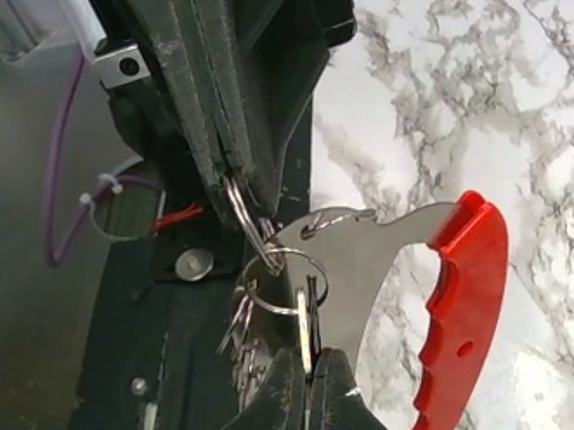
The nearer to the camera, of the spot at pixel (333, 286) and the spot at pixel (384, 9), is the spot at pixel (333, 286).
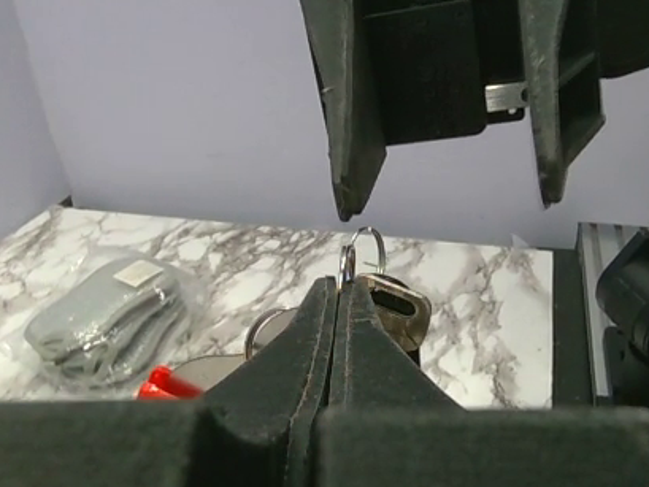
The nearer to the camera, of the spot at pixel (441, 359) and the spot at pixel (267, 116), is the spot at pixel (441, 359).
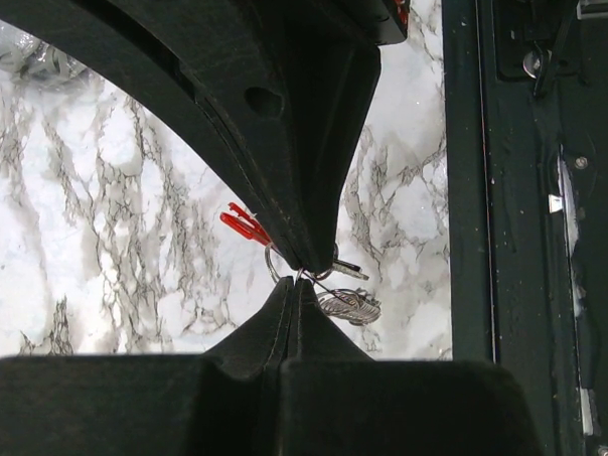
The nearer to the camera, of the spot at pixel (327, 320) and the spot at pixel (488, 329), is the spot at pixel (327, 320).
